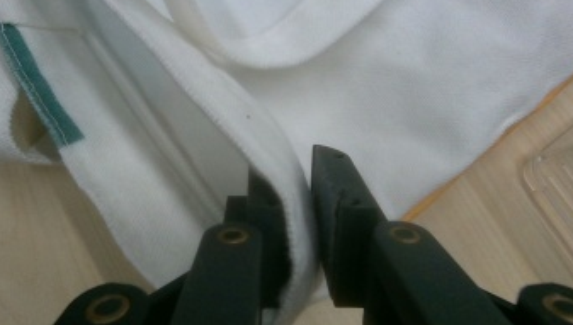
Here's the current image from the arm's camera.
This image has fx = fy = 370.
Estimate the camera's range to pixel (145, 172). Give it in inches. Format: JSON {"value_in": 4.2}
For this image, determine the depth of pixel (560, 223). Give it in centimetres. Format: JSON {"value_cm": 17.1}
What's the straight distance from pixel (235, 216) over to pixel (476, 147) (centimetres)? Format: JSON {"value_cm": 12.4}
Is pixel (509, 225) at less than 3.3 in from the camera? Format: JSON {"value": false}
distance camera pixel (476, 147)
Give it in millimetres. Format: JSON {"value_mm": 162}
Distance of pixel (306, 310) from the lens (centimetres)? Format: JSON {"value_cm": 13.5}
